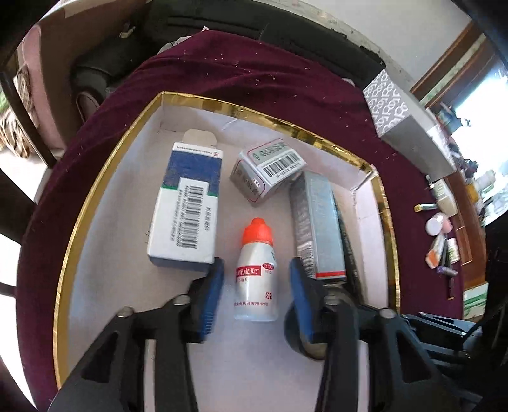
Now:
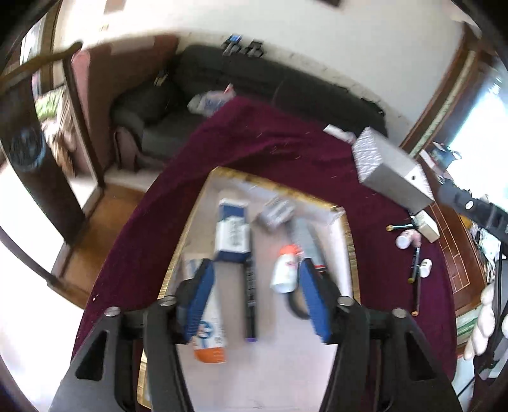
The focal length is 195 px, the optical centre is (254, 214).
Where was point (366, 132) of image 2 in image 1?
[381, 75]
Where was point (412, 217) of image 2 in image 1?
[431, 187]
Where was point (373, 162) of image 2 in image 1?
[395, 113]
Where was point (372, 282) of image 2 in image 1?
[401, 291]
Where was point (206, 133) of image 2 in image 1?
[149, 69]
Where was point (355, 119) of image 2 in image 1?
[353, 68]
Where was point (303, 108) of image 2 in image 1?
[294, 51]
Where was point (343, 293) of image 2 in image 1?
hidden
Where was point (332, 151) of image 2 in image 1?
[339, 93]
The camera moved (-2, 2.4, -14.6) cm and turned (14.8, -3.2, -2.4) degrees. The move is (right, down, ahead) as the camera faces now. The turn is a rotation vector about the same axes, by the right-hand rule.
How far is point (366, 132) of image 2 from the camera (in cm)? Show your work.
In image 1: (381, 75)
Lens distortion: too large to triangulate
Depth ~ 49.5 cm
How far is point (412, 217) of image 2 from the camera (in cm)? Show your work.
In image 1: (431, 187)
Lens distortion: too large to triangulate
Depth ~ 46.9 cm
